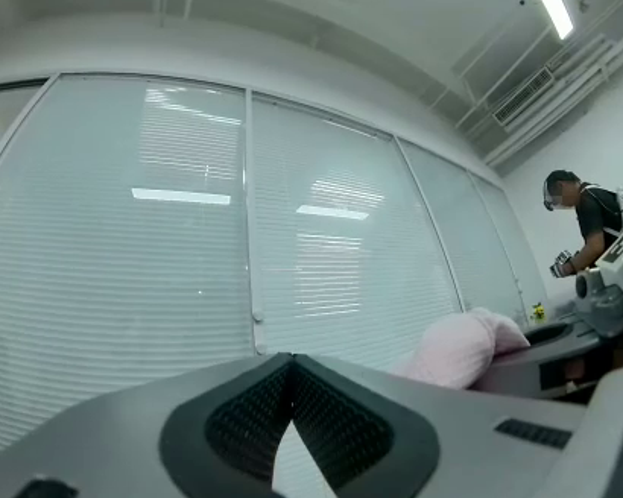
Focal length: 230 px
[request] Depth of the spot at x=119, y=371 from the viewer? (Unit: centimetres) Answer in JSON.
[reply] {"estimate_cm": 43.9}
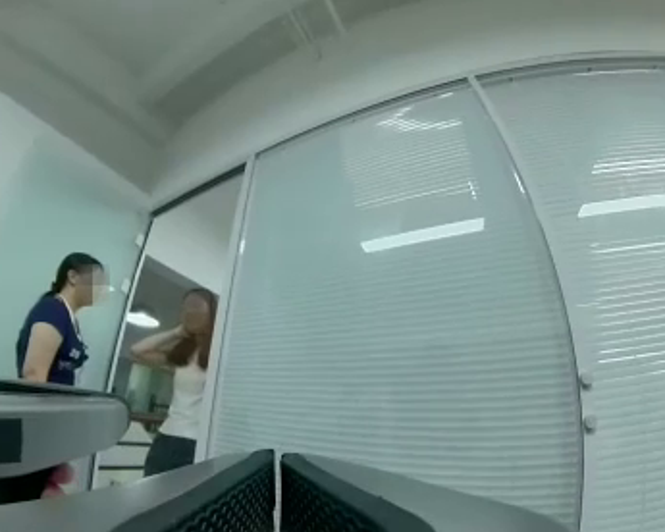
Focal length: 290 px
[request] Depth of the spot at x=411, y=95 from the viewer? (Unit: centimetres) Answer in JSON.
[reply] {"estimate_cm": 121.6}
